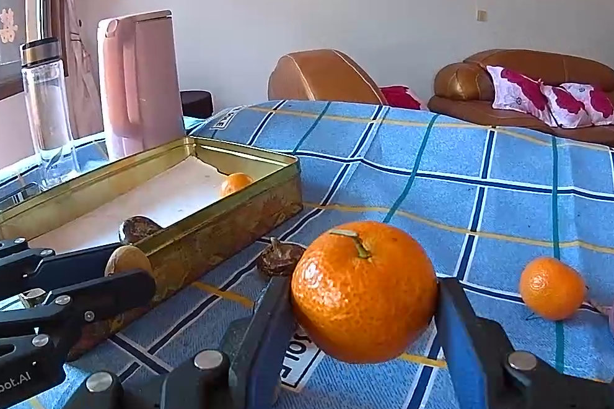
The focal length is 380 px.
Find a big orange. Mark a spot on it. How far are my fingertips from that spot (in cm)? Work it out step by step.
Where the fingertips would meet: at (365, 293), depth ≈ 12.9 cm
Big orange: at (364, 291), depth ≈ 9.9 cm
Forward = object depth - fingertip depth = 9.9 - 12.9 = -3.0 cm
Right of the fingertips ≈ -0.1 cm
Down from the fingertips ≈ -0.9 cm
Straight-line distance = √(forward² + right² + down²) = √((-3.0)² + (-0.1)² + (-0.9)²) = 3.1 cm
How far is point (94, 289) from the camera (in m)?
0.128
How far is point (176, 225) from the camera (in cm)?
24.3
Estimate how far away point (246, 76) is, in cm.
242.4
